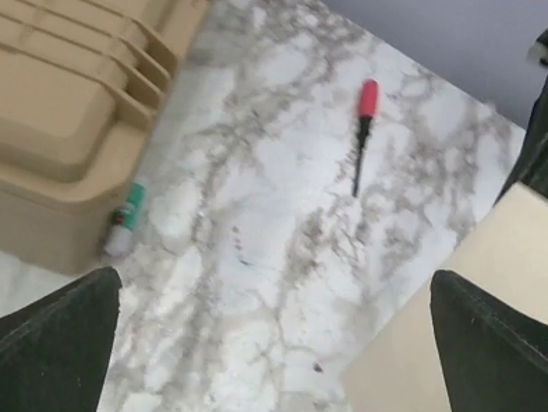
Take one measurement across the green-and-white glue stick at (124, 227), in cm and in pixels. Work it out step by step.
Real size ≈ 7.4 cm
Endpoints: (116, 256), (138, 181)
Apparent size = sqrt((138 - 116)^2 + (256 - 181)^2) = 78 px
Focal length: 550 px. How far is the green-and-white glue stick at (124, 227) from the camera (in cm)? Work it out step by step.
Distance from the camera = focal length * real size / apparent size = 550 * 7.4 / 78 = 52.2 cm
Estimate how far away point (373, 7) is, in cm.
76.7
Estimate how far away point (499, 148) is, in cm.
73.3
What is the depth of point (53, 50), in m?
0.32
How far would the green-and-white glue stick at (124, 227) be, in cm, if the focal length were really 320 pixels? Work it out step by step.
Distance from the camera = focal length * real size / apparent size = 320 * 7.4 / 78 = 30.4 cm
